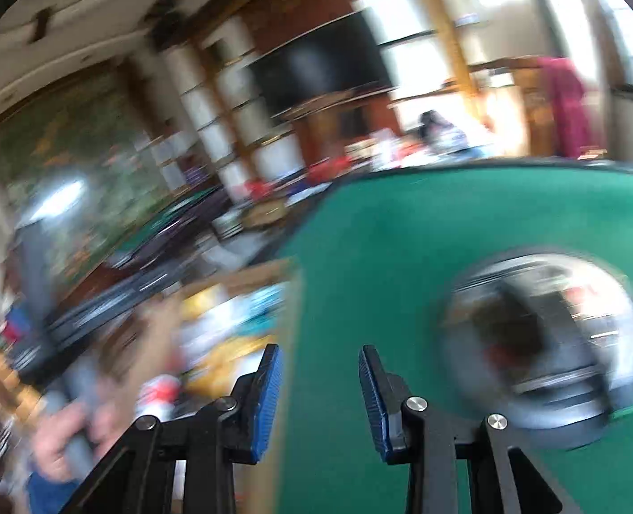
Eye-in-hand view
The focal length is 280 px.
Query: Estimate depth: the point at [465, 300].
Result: approx. 9.6 in
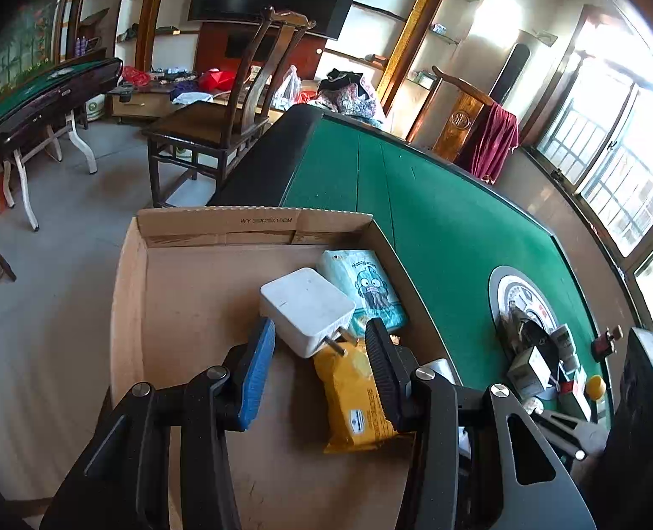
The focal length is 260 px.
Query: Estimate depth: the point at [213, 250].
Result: approx. 7.5 in
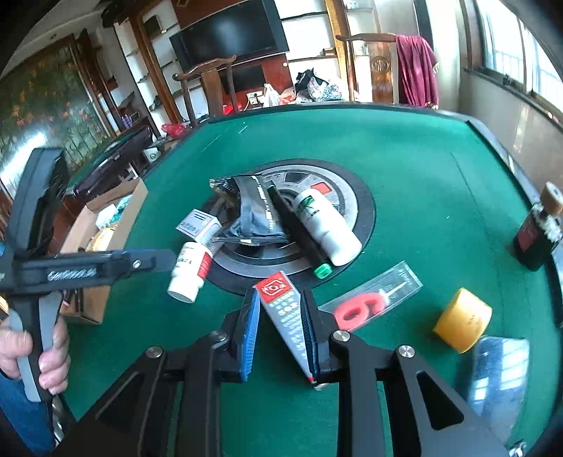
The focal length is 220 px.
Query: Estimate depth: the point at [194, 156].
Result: approx. 18.3 in
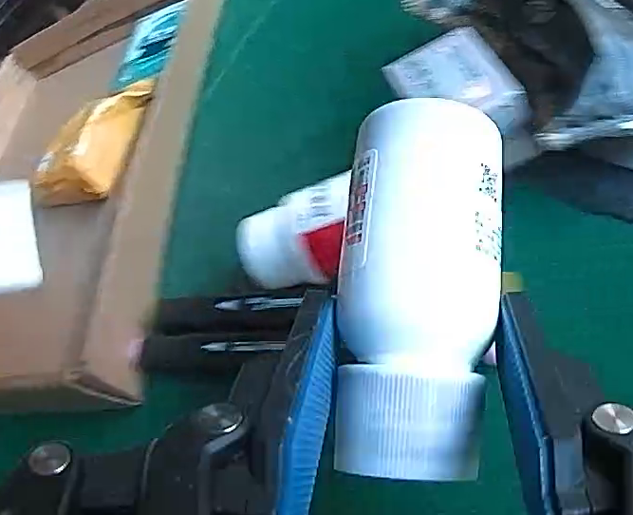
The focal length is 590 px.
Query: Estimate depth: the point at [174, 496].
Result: approx. 2.7 in
